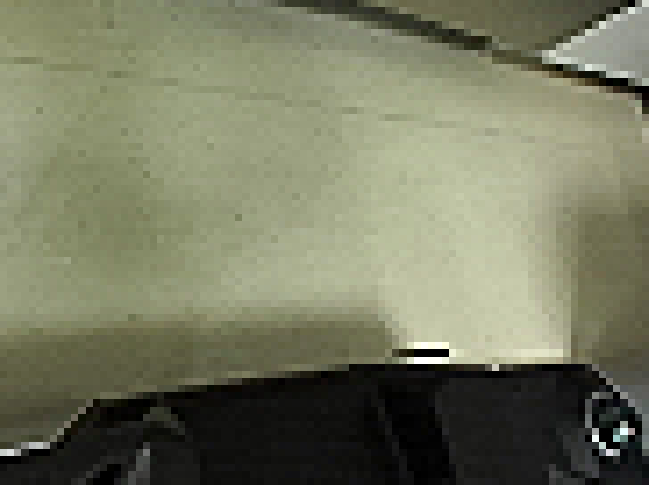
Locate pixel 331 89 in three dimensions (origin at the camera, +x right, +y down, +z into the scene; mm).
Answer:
(9, -228, 958)

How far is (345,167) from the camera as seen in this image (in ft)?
3.047

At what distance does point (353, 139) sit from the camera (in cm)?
95.3

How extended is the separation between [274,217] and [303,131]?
14.6 cm

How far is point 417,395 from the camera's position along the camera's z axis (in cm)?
51.4

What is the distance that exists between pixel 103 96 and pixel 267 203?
0.242 metres

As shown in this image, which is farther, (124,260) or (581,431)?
(124,260)

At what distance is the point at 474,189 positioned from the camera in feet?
3.574

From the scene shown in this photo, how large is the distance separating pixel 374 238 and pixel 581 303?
44.1 cm

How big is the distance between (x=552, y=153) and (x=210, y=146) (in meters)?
0.724

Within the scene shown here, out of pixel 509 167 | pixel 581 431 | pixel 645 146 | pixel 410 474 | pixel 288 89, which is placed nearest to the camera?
pixel 410 474

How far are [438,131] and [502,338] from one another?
1.110 feet

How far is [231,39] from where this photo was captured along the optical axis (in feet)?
2.845

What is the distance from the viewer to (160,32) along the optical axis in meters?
0.799

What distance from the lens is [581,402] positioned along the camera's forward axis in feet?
1.934

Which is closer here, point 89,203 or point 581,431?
point 581,431

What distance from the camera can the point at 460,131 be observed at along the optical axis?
1114mm

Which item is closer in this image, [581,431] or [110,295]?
[581,431]

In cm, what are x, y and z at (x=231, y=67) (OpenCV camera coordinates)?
(-12.5, -23.5, 85.3)

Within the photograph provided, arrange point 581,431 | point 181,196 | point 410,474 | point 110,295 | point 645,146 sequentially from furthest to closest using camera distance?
point 645,146 → point 181,196 → point 110,295 → point 581,431 → point 410,474

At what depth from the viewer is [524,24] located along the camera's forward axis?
102.5 cm

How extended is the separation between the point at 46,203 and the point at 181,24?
31.6 cm

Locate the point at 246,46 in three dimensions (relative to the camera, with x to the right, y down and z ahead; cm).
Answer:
(-10.9, -27.2, 88.0)
